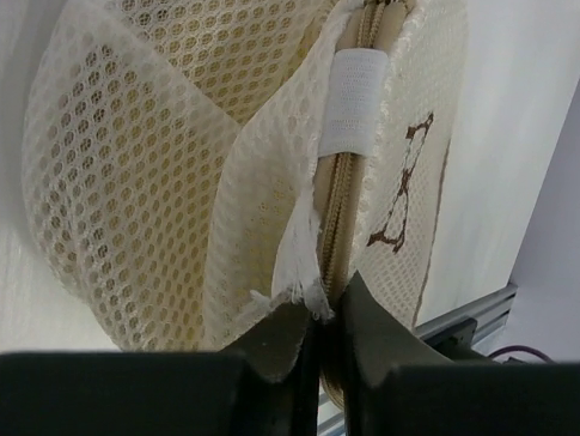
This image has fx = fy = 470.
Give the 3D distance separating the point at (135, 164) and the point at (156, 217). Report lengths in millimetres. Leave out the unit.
18
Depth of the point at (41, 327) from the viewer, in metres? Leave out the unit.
0.168
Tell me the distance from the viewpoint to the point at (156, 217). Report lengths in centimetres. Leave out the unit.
15.8
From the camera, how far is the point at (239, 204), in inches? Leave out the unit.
5.3
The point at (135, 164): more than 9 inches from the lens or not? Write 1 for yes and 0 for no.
0
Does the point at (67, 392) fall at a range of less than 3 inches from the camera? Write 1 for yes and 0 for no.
1
